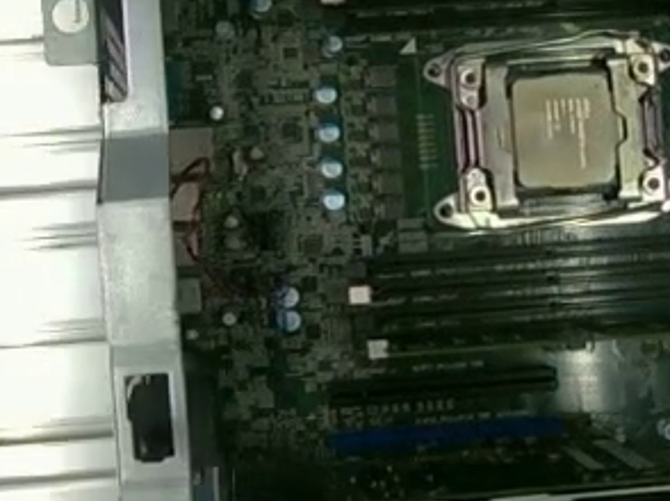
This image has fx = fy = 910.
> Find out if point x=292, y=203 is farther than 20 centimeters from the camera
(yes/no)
Yes.
